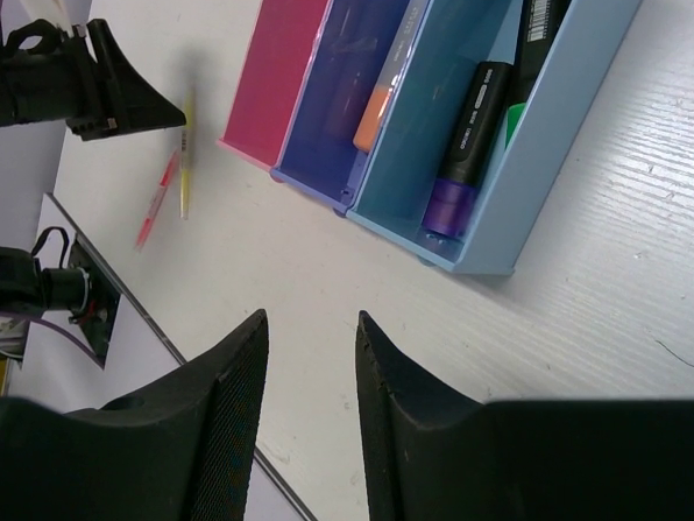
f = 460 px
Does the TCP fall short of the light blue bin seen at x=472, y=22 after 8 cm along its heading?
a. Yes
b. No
a
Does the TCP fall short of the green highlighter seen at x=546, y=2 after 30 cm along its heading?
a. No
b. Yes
a
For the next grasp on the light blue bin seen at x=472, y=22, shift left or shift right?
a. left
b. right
b
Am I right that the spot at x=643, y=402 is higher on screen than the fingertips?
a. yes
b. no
b
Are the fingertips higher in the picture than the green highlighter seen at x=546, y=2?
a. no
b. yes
a
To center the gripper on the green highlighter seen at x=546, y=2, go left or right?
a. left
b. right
b
